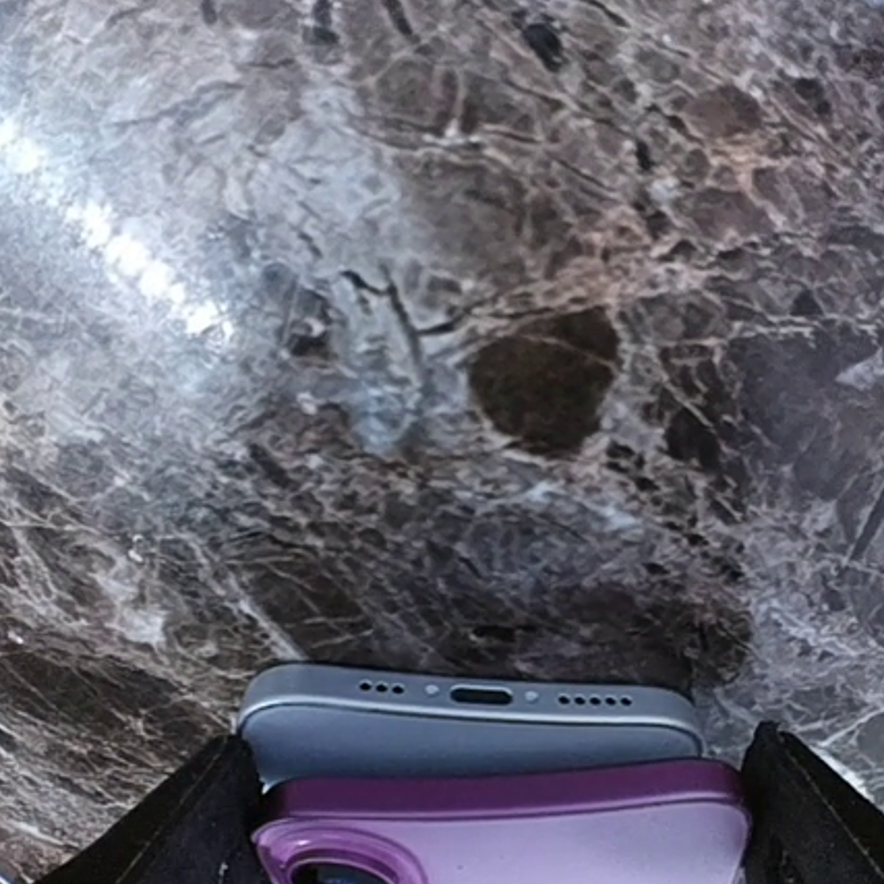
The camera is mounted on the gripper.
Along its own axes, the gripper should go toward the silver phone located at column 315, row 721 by 2.5 cm to the left and 1.4 cm up.
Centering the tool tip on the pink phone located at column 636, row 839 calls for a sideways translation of 1.8 cm to the right.
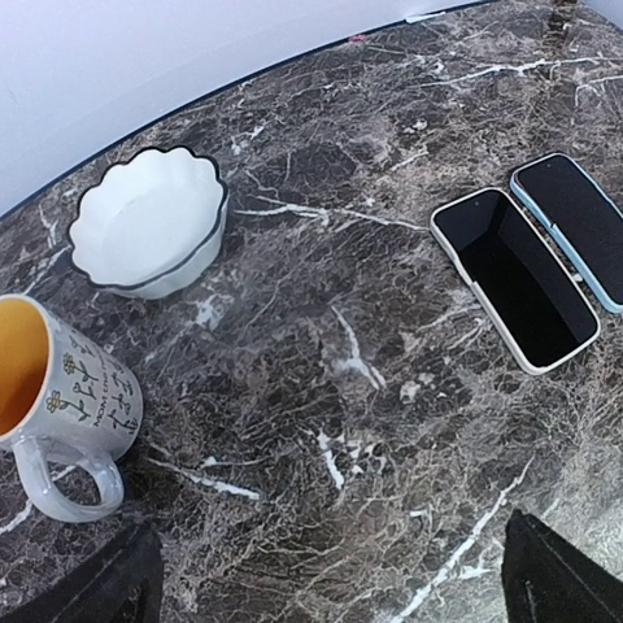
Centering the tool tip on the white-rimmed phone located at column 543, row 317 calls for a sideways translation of 15.6 cm to the right.
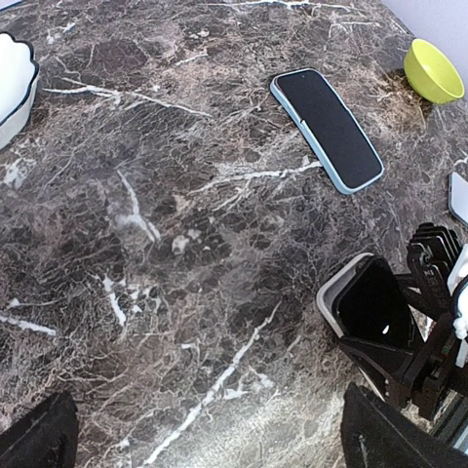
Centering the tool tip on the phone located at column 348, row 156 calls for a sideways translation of 15.0 cm to the right.
